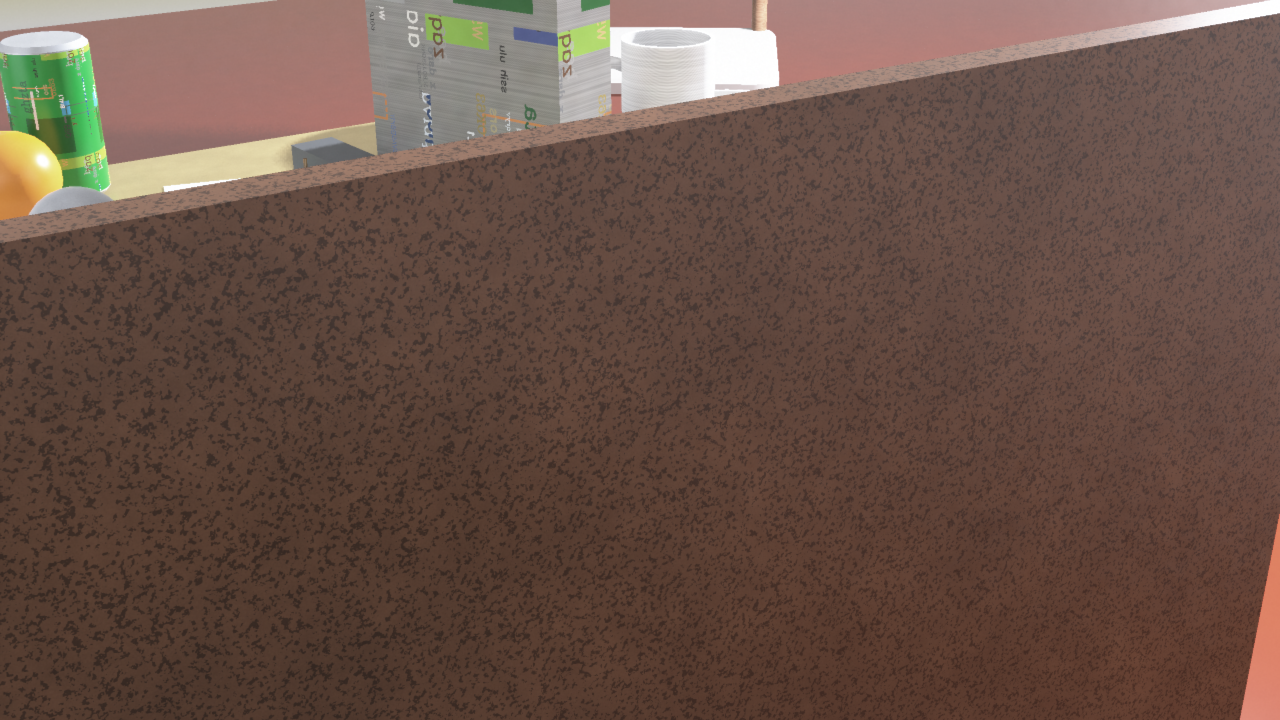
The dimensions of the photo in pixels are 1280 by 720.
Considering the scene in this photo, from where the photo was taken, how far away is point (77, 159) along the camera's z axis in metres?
1.15

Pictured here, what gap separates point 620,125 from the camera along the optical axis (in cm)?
50.3

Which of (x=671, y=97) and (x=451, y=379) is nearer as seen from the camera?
(x=451, y=379)

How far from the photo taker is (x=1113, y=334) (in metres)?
0.68

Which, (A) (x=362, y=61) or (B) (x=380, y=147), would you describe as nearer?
(B) (x=380, y=147)

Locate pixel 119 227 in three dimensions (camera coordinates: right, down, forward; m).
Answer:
(-0.145, -0.037, 0.415)

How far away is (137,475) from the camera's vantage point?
0.44 meters

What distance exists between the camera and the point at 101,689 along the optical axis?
46.1cm

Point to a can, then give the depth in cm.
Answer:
[56,101], 112.5 cm

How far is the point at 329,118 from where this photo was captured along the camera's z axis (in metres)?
4.00

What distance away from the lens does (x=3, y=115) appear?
4.05 metres

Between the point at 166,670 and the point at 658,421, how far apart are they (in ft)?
0.62

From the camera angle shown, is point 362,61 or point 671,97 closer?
point 671,97

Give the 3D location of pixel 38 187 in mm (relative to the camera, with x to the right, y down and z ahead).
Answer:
(-434, -124, 1078)

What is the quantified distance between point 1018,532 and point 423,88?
24.38 inches

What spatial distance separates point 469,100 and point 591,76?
0.10 m

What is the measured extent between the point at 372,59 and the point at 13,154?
0.27 meters

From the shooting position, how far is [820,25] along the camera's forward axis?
199.44 inches
